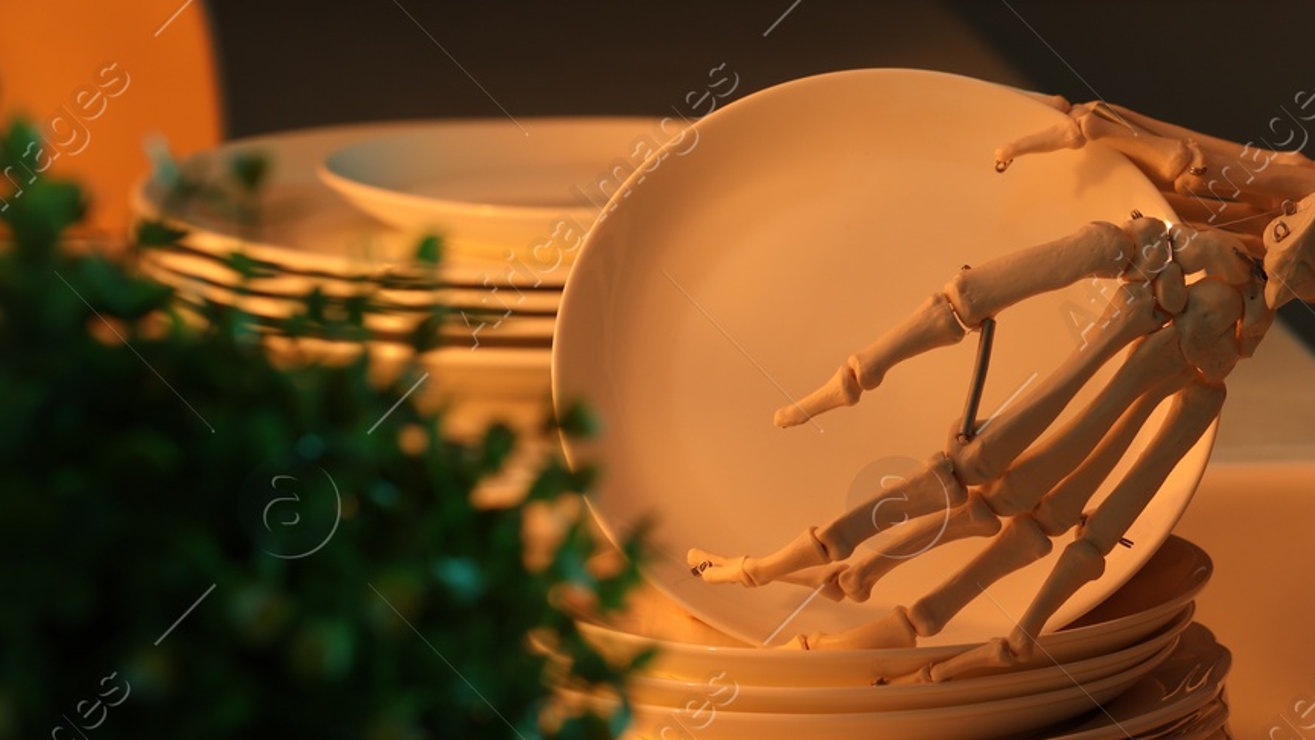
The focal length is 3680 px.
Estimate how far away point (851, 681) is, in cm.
110.2
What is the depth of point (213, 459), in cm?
66.3
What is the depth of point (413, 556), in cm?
67.4
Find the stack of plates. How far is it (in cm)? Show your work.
Position in the image: (926, 714)
Edges: (633, 714), (1222, 675)
Apparent size = √((1222 - 633)² + (714 - 675)²) = 590 px
Real size ≈ 17.9 cm
Depth = focal length · real size / apparent size = 3680 · 17.9 / 590 = 111.6 cm
